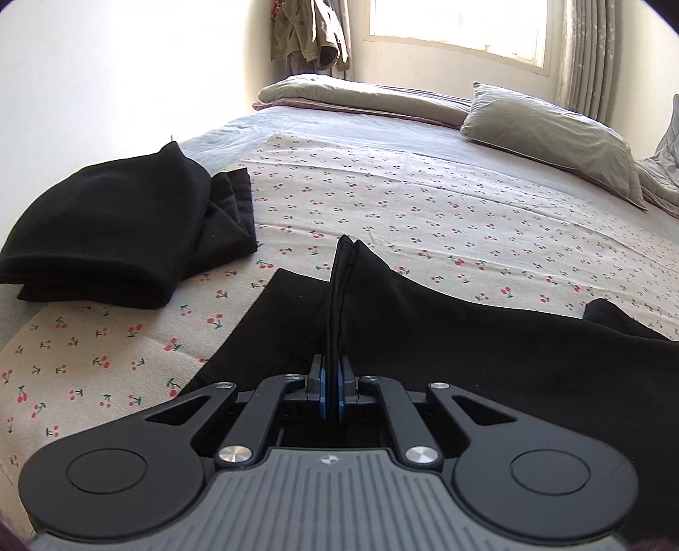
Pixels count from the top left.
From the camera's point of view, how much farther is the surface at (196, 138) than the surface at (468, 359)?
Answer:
47.9 cm
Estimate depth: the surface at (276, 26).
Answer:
167.2 cm
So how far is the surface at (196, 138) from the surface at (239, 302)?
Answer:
63.2 cm
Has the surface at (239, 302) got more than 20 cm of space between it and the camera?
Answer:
yep
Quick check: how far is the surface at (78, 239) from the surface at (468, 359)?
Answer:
35.4 cm
